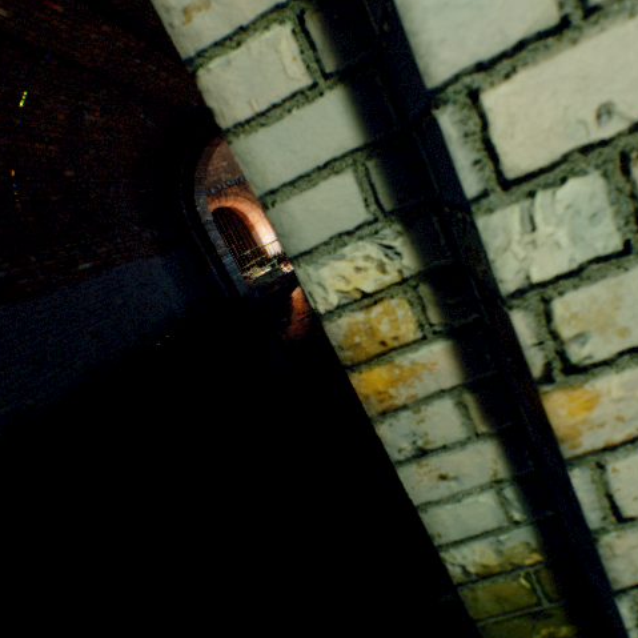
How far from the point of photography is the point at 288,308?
992 centimetres

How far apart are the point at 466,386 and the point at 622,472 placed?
0.79 feet

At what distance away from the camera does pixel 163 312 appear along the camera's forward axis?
28.8ft

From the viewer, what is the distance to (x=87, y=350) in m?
6.50

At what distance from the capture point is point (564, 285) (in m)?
0.37

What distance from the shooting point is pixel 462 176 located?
35 centimetres

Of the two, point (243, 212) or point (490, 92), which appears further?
point (243, 212)

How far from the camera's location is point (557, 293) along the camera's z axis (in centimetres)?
37

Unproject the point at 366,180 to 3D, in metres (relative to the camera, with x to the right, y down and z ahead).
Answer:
(0.06, -0.18, 0.57)

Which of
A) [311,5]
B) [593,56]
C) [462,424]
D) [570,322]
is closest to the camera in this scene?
[593,56]

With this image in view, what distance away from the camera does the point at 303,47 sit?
0.52m

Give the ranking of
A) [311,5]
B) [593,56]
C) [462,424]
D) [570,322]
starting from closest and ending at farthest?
1. [593,56]
2. [570,322]
3. [311,5]
4. [462,424]

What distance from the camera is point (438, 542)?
73cm

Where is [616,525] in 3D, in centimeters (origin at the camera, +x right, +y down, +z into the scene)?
(31, 22, 44)

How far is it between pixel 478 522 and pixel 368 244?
0.51 m

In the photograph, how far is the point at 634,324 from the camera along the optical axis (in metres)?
0.37

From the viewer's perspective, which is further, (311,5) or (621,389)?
(311,5)

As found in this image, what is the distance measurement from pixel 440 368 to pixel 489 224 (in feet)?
1.04

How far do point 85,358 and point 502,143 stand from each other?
7081 millimetres

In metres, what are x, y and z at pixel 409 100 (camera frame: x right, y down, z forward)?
(0.09, -0.22, 0.43)

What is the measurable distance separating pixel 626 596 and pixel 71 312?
727 cm

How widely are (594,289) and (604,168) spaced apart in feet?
0.33

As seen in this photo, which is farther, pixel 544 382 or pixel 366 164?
pixel 366 164
